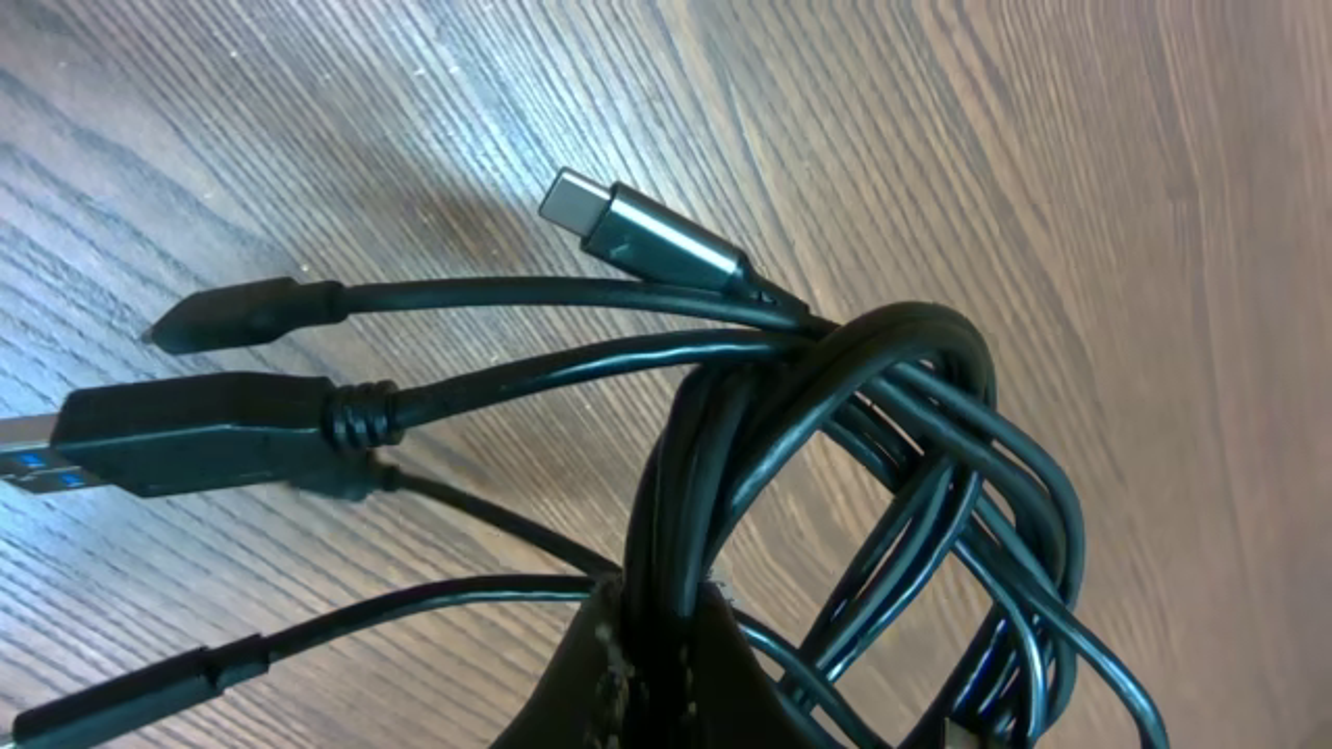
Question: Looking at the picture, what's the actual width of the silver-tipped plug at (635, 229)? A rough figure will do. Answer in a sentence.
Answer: The true width of the silver-tipped plug at (635, 229) is 1 cm.

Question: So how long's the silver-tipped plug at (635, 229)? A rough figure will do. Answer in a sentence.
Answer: The actual length of the silver-tipped plug at (635, 229) is close to 3 cm.

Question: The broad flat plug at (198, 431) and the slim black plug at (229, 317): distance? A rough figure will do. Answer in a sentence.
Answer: In the real scene, the broad flat plug at (198, 431) and the slim black plug at (229, 317) are separated by 2 cm, point to point.

